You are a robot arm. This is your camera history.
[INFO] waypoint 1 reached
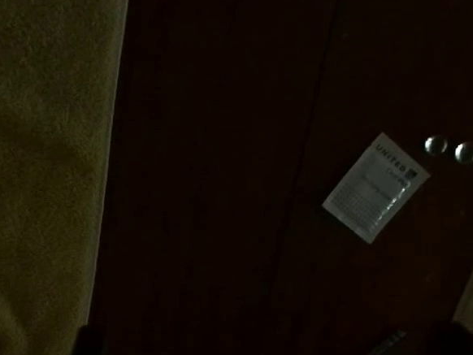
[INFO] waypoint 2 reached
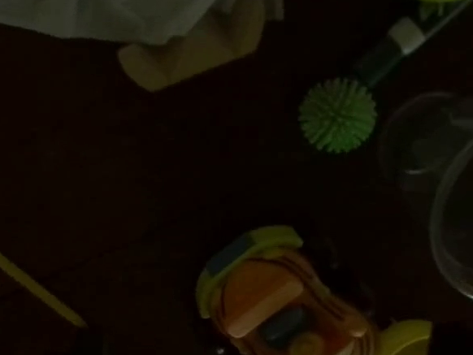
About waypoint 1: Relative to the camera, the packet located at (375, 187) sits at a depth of 20 inches.
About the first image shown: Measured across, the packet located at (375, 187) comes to 3 inches.
